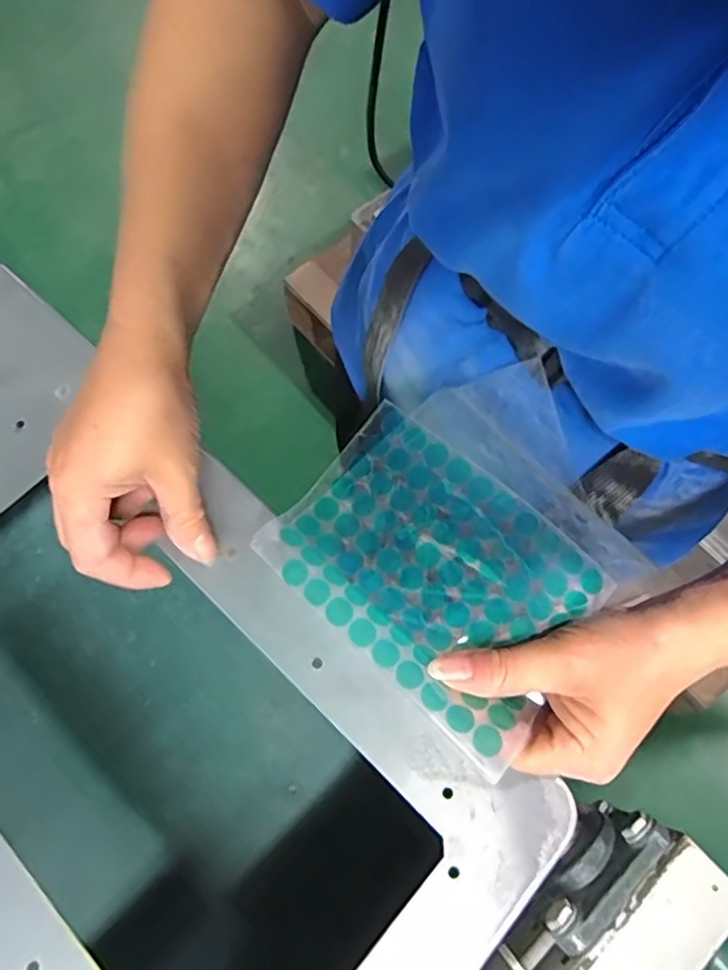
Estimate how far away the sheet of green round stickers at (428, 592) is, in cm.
28.2
